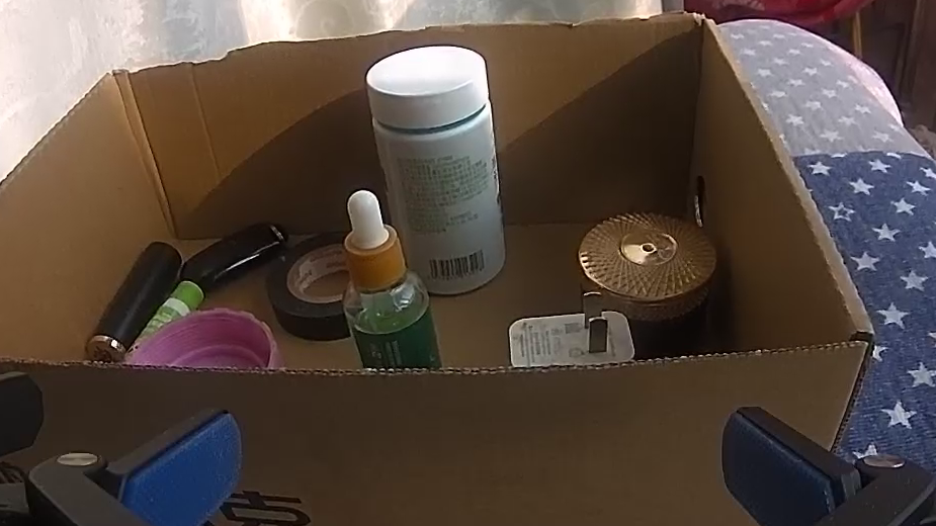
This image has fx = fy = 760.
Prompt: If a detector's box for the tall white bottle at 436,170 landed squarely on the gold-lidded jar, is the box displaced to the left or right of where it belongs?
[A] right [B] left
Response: [A]

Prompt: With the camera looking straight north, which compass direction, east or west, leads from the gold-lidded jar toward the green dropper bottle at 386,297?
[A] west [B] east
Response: [A]

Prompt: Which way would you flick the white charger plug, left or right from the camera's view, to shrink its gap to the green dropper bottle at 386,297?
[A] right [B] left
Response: [B]

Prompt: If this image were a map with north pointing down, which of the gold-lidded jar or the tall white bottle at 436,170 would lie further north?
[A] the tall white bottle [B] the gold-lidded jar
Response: [B]

